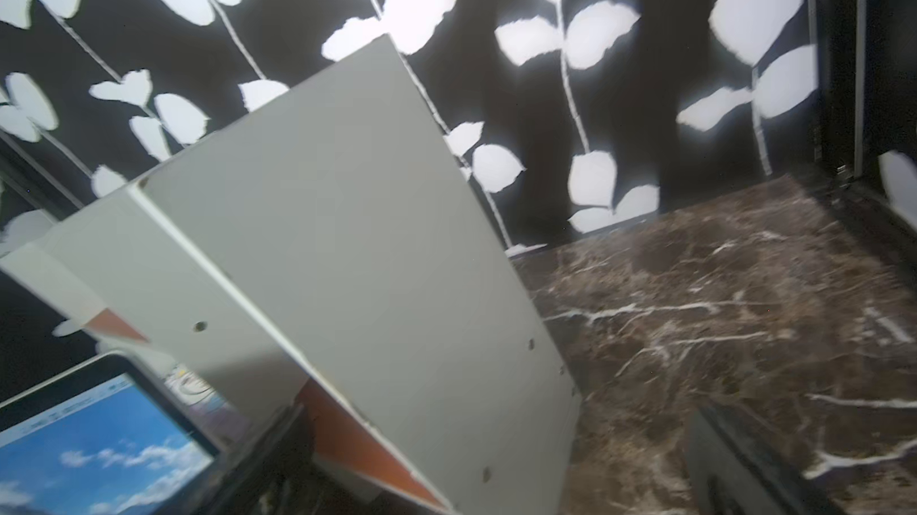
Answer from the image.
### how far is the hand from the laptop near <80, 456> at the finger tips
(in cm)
about 26.8 cm

